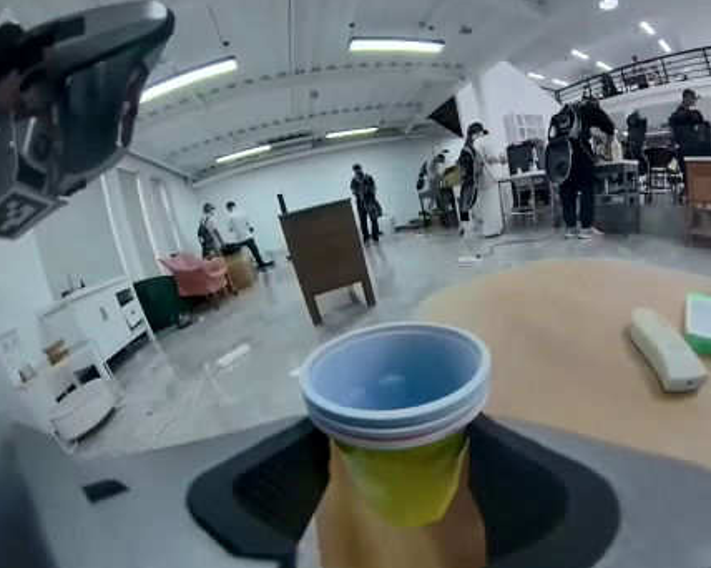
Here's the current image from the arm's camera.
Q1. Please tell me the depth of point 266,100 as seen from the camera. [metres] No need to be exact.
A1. 3.59 metres

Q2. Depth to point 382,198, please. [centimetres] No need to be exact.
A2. 600 centimetres

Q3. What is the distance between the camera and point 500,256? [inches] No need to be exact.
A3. 83 inches

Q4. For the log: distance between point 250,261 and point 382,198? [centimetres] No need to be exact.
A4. 344 centimetres

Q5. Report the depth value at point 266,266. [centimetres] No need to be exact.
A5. 624 centimetres

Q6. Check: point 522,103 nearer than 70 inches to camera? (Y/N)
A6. N

